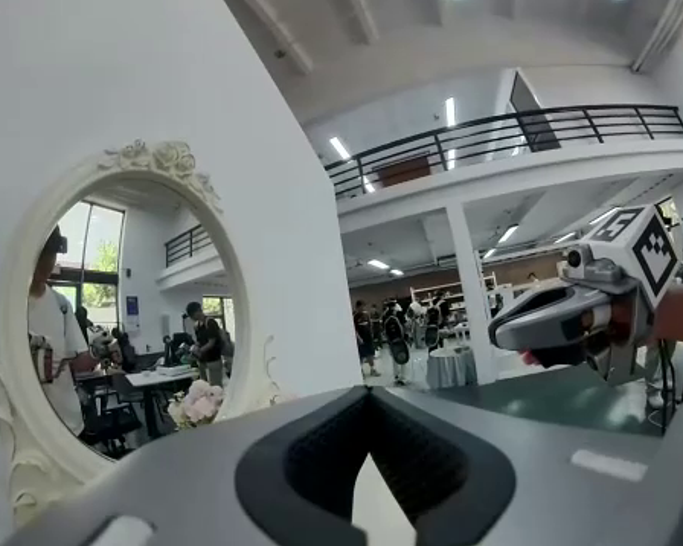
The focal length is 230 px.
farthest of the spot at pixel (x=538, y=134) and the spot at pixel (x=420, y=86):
spot at pixel (x=420, y=86)
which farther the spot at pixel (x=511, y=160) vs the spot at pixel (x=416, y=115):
spot at pixel (x=416, y=115)
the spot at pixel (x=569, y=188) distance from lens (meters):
2.35
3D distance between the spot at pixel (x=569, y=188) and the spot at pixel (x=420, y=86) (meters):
3.19
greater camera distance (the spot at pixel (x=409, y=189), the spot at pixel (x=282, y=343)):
spot at pixel (x=409, y=189)
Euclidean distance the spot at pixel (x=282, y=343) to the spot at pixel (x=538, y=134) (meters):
4.55
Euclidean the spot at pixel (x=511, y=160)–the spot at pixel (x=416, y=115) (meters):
2.63
